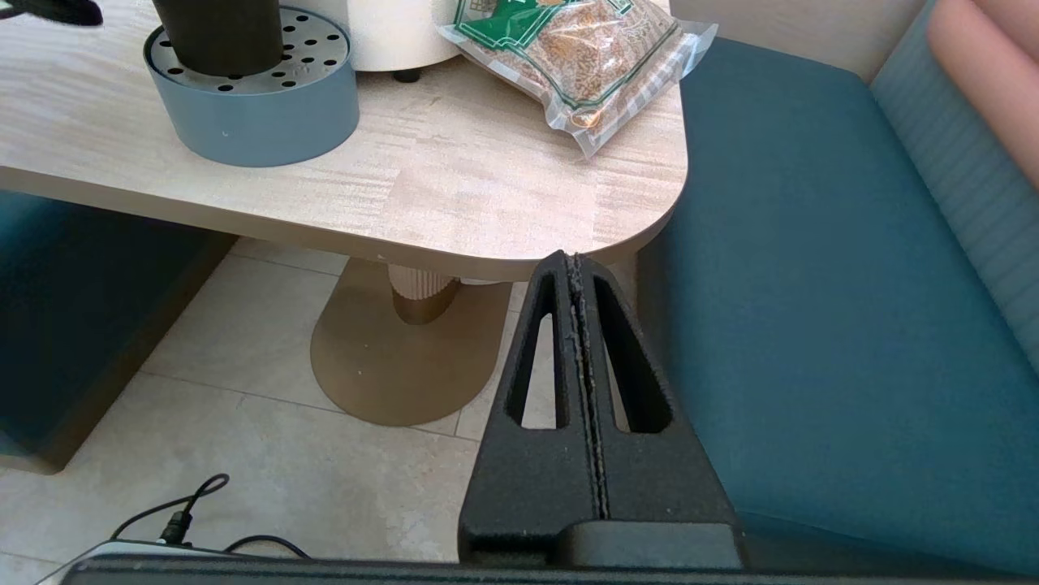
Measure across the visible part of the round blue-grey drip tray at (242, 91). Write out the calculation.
Real size ≈ 11.4 cm
Edges: (165, 105), (354, 73)
Apparent size = √((354 − 165)² + (105 − 73)²) = 192 px
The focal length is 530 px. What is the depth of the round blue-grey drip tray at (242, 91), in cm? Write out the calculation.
Distance = focal length × real size ÷ apparent size = 530 × 11.4 ÷ 192 = 31.5 cm
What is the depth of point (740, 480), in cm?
56.5
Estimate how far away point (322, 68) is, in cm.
32.6
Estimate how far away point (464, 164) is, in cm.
35.9
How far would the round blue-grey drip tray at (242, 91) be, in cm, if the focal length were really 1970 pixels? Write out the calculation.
Distance = focal length × real size ÷ apparent size = 1970 × 11.4 ÷ 192 = 117.0 cm
